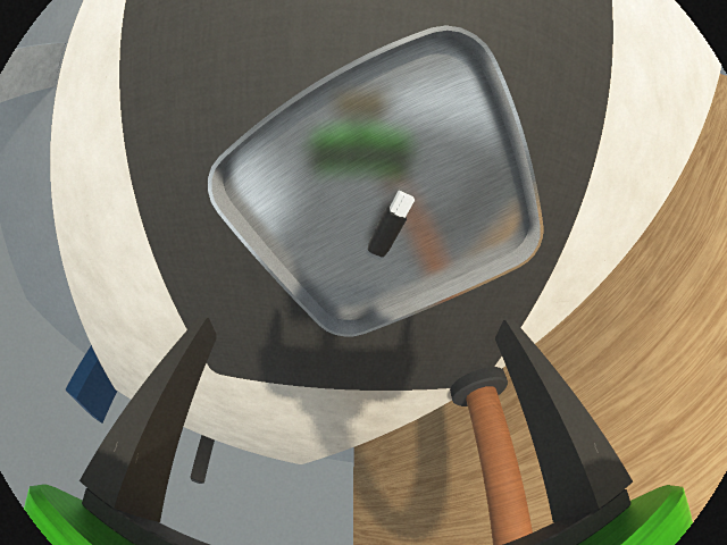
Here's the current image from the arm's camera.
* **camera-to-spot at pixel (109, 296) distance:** 24.3 cm
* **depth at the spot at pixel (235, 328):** 26.5 cm
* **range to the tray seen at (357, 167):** 16.4 cm
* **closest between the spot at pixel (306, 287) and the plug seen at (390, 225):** the plug seen at (390, 225)
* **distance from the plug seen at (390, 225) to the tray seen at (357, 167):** 4.6 cm
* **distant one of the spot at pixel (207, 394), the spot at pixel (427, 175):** the spot at pixel (207, 394)
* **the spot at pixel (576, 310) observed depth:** 42.2 cm
